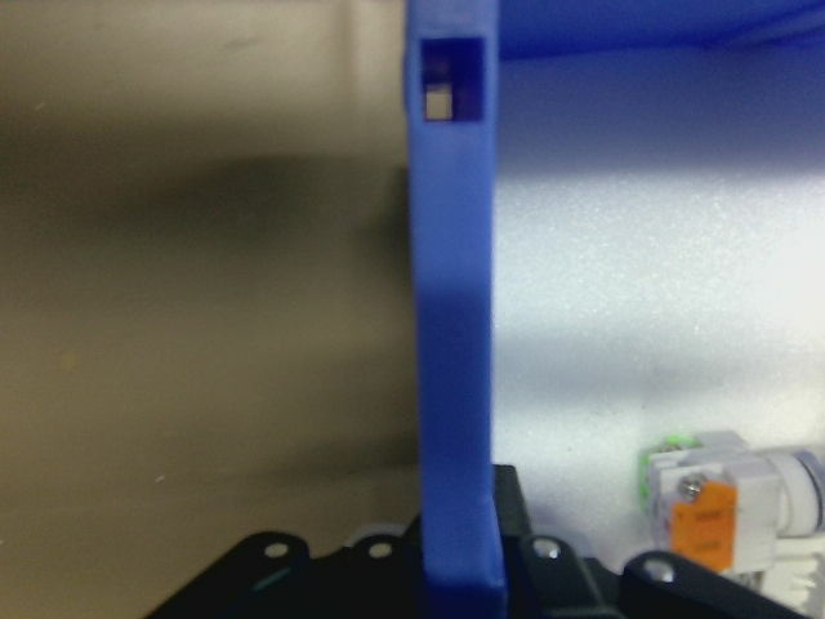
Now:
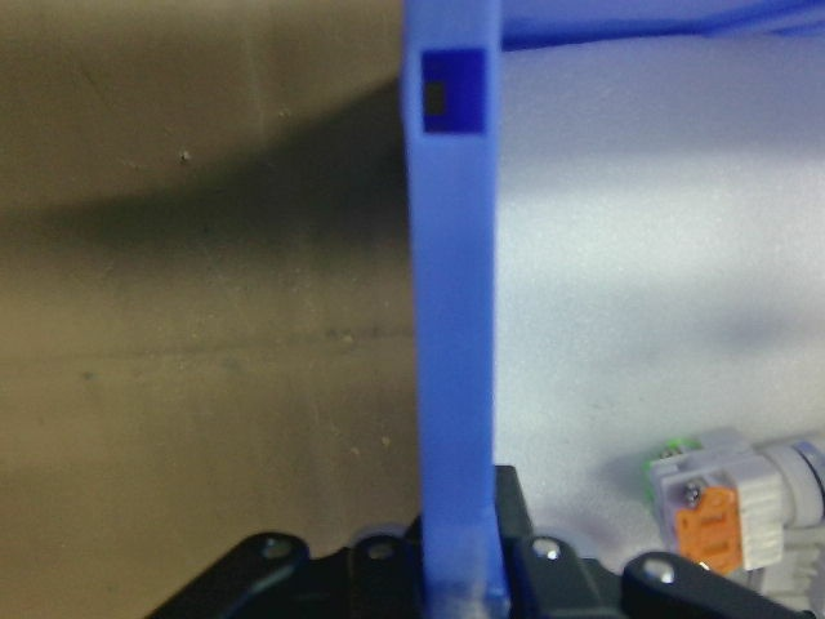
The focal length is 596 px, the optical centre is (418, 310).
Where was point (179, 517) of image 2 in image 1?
hidden
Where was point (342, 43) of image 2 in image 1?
hidden
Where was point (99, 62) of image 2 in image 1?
hidden
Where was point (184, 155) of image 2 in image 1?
hidden
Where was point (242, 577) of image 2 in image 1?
on the gripper
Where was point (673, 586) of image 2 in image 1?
on the gripper
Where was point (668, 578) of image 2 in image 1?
on the gripper
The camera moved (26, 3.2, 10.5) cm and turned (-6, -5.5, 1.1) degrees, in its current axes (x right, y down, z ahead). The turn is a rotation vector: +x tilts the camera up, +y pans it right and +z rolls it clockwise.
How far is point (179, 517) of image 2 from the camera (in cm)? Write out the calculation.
In image 1: hidden, so can't triangulate
Depth ≈ 27.4 cm
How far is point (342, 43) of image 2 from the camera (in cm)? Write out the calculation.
In image 1: hidden, so can't triangulate
Depth ≈ 21.3 cm
